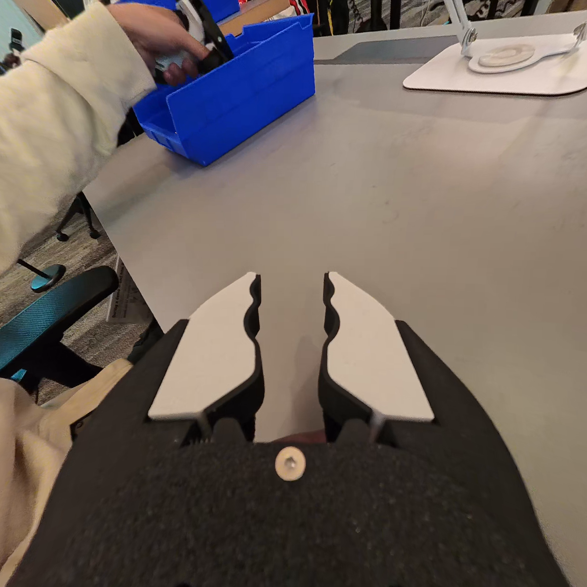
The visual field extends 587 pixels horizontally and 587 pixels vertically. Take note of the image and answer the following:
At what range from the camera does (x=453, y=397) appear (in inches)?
2.61

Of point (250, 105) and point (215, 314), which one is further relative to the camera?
point (250, 105)

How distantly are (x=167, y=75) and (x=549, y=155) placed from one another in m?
0.518

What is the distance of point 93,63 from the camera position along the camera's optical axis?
29.7 centimetres

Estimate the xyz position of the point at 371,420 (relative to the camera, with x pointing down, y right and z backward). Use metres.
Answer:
(0.033, 0.020, -0.063)

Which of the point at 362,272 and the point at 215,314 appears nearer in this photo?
the point at 215,314

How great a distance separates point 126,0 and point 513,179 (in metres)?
0.952

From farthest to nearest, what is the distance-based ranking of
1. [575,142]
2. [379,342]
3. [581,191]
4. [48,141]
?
[48,141] → [575,142] → [581,191] → [379,342]

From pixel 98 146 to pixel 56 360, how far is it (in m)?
0.325

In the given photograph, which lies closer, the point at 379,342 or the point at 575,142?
the point at 379,342

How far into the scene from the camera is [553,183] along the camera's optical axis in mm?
214

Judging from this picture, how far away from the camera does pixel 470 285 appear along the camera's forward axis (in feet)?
0.598

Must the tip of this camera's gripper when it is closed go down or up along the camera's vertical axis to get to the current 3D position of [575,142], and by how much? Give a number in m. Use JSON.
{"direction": "up", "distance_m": 0.134}

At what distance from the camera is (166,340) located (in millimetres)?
83

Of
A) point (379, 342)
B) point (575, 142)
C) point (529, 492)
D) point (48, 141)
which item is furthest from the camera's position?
point (48, 141)

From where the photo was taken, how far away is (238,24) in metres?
0.659

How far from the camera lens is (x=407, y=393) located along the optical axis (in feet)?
0.220

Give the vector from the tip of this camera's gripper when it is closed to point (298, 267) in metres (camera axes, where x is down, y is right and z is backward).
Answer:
(-0.015, 0.005, -0.092)

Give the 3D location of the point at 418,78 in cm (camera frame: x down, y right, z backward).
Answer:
(-33.9, 19.7, -38.8)

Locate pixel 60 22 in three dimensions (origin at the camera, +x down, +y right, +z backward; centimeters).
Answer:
(-87.4, -75.0, -79.5)

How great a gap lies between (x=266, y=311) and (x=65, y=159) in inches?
13.01

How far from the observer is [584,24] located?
29.1 cm

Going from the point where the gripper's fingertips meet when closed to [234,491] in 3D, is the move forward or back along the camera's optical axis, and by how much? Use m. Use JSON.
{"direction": "back", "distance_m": 0.098}

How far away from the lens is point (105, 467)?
5.2 cm

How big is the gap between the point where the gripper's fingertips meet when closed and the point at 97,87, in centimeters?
38.4

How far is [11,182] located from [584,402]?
53.1 centimetres

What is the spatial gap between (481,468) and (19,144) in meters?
0.459
